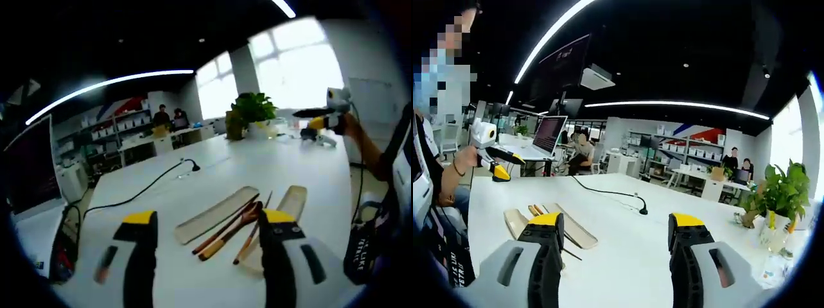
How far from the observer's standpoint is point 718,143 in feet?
12.637

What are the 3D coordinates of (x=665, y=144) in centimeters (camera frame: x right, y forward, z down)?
(190.2, 508.1, -37.8)

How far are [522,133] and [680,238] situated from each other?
3.302m

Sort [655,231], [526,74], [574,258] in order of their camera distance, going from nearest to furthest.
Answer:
[574,258]
[655,231]
[526,74]

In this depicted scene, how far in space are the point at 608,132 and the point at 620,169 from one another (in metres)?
2.695

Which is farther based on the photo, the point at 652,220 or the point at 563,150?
the point at 563,150

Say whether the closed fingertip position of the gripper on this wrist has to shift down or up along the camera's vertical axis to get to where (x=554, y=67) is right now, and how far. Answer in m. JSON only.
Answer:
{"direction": "up", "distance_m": 0.606}

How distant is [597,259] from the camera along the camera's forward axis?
233mm

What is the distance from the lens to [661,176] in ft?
15.497

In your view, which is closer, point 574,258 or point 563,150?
point 574,258

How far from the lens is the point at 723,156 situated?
3.669 m

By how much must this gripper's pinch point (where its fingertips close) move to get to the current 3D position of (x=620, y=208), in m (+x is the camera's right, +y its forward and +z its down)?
(0.003, 0.411, 0.172)

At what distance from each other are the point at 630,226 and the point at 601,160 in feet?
10.974

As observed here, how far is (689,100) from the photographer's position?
10.679ft

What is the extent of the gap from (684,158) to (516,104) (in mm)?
6861

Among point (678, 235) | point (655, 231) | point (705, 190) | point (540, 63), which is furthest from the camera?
point (705, 190)

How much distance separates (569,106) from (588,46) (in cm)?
150.8

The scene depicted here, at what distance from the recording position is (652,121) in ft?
17.873

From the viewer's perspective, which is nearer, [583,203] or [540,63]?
[583,203]

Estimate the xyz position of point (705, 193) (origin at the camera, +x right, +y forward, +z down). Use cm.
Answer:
(175.9, 218.4, 76.4)

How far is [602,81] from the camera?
10.034 ft

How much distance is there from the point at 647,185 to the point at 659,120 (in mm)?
4835

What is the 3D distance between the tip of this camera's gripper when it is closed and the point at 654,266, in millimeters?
241

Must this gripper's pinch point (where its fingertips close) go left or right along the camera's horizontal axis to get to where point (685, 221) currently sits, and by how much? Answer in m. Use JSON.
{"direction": "right", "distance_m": 0.040}

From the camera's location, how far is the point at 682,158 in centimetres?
461.1

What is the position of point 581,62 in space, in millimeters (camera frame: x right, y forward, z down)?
(-173, 543, -451)

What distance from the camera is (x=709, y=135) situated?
13.675 ft
